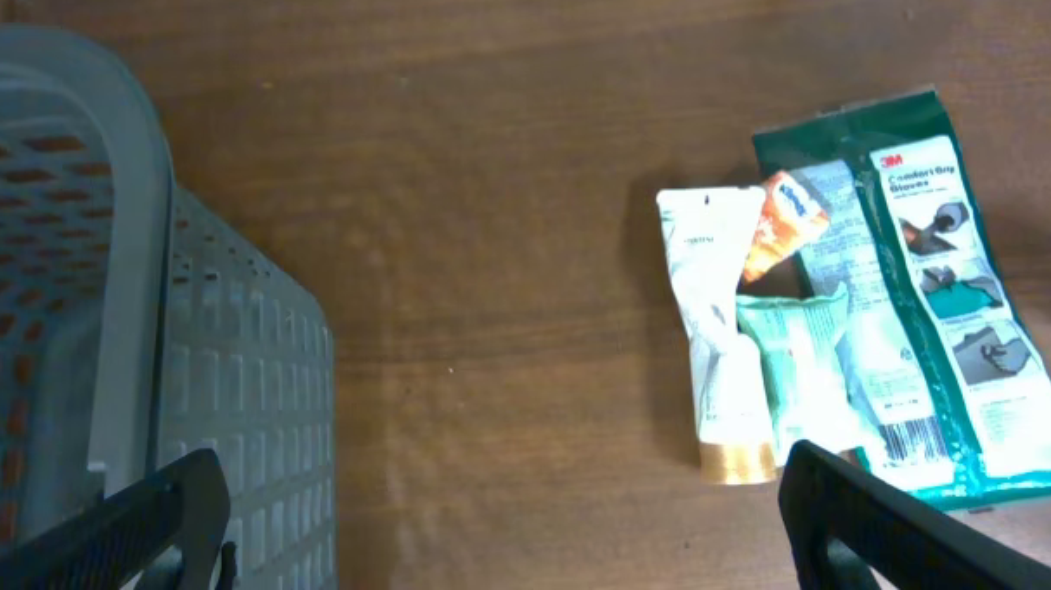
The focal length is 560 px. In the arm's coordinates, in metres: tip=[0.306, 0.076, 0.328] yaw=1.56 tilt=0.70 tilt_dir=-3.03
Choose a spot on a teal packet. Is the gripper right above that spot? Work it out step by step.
Teal packet: at (946, 376)
Going straight down, the gripper lands at: (550, 430)
Gap right in the image ≈ 0.276 m
Gap up in the image ≈ 0.040 m
Image right, in the arm's axes = (cos(yaw), sin(yaw)) = (cos(1.56), sin(1.56)) = (0.011, 1.000)
Image up, in the arm's axes = (-sin(yaw), cos(yaw)) = (-1.000, 0.011)
Move = gap right × image right + gap up × image up = 0.276 × (0.011, 1.000) + 0.040 × (-1.000, 0.011) = (-0.037, 0.276) m
Goal = tip + move = (0.306, 0.076) + (-0.037, 0.276) = (0.269, 0.352) m
Distance to move = √((-0.037)² + 0.276²) = 0.278 m
Lined up (within 0.02 m)? 0.278 ≥ 0.02, so no
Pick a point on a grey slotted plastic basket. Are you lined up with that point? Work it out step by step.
Grey slotted plastic basket: at (142, 341)
Going straight down, the gripper lands at: (550, 430)
Gap right in the image ≈ -0.113 m
Gap up in the image ≈ 0.030 m
Image right, in the arm's axes = (cos(yaw), sin(yaw)) = (cos(1.56), sin(1.56)) = (0.011, 1.000)
Image up, in the arm's axes = (-sin(yaw), cos(yaw)) = (-1.000, 0.011)
Move = gap right × image right + gap up × image up = -0.113 × (0.011, 1.000) + 0.030 × (-1.000, 0.011) = (-0.031, -0.113) m
Goal = tip + move = (0.306, 0.076) + (-0.031, -0.113) = (0.275, -0.037) m
Distance to move = √((-0.031)² + (-0.113)²) = 0.117 m
Lined up (within 0.02 m)? 0.117 ≥ 0.02, so no
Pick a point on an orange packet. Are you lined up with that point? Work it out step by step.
Orange packet: at (792, 217)
Going straight down, the gripper lands at: (550, 430)
Gap right in the image ≈ 0.178 m
Gap up in the image ≈ 0.154 m
Image right, in the arm's axes = (cos(yaw), sin(yaw)) = (cos(1.56), sin(1.56)) = (0.011, 1.000)
Image up, in the arm's axes = (-sin(yaw), cos(yaw)) = (-1.000, 0.011)
Move = gap right × image right + gap up × image up = 0.178 × (0.011, 1.000) + 0.154 × (-1.000, 0.011) = (-0.152, 0.180) m
Goal = tip + move = (0.306, 0.076) + (-0.152, 0.180) = (0.154, 0.256) m
Distance to move = √((-0.152)² + 0.180²) = 0.236 m
Lined up (within 0.02 m)? 0.236 ≥ 0.02, so no
